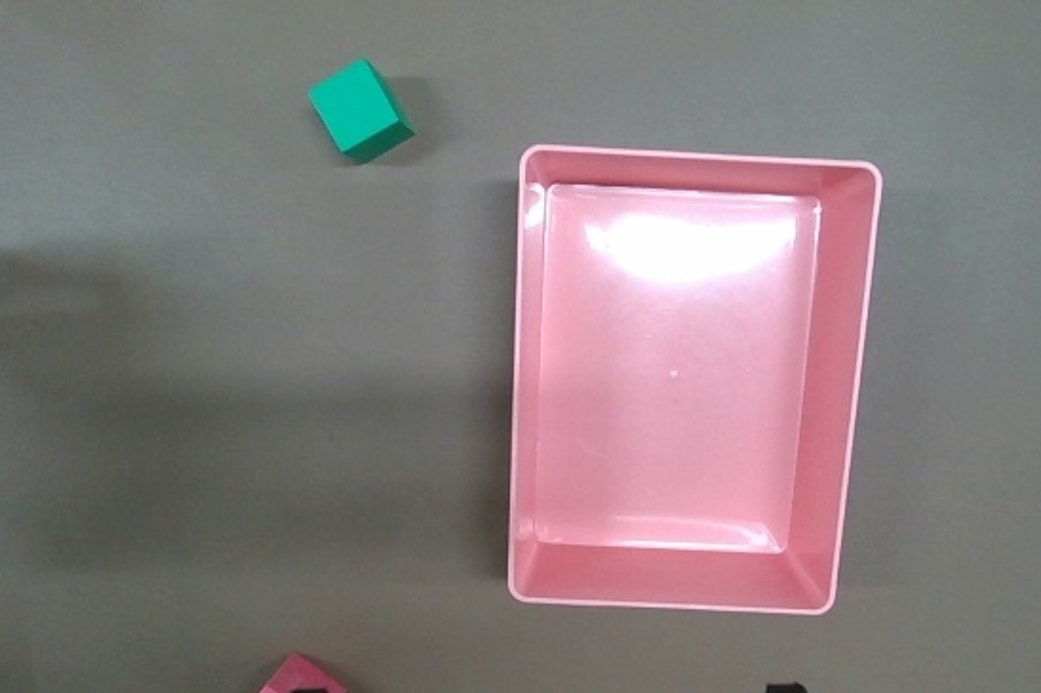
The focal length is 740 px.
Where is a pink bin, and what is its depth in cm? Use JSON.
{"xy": [689, 379], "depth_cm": 61.0}
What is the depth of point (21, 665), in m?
0.664
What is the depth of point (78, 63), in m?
0.562
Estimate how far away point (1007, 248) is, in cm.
58.8
